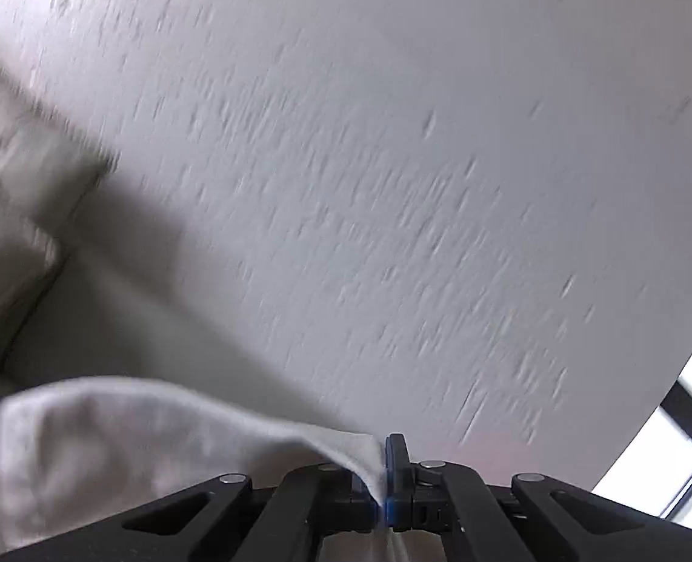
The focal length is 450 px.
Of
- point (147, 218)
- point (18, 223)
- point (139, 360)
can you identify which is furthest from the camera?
point (147, 218)

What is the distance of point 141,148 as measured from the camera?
0.865 meters

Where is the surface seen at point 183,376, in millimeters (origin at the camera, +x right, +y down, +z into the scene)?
(-287, 162, 751)

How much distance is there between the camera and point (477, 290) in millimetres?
860

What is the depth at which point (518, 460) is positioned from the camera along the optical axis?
877mm

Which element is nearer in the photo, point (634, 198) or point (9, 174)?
point (9, 174)

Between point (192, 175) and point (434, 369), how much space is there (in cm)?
62.2

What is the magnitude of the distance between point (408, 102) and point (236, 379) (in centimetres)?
60.9

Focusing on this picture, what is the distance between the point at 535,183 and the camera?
2.734ft

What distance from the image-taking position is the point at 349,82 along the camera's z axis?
2.752ft

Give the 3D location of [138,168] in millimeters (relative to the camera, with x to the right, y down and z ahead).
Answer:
(-438, -245, 869)

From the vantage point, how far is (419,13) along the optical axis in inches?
31.98

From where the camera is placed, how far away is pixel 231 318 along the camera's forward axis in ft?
2.905

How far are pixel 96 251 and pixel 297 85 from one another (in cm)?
50.3

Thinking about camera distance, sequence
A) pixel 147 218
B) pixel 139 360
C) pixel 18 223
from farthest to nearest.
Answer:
1. pixel 147 218
2. pixel 139 360
3. pixel 18 223

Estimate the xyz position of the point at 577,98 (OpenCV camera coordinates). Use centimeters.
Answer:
(46.8, -39.6, 80.5)

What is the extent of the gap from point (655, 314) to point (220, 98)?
3.409ft

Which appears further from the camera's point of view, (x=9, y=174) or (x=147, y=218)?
(x=147, y=218)

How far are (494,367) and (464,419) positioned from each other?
0.125 metres

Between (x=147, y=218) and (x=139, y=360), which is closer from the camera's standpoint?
(x=139, y=360)

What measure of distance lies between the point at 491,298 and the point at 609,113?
0.486 metres

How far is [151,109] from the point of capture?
33.74 inches

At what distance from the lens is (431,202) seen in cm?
85.2
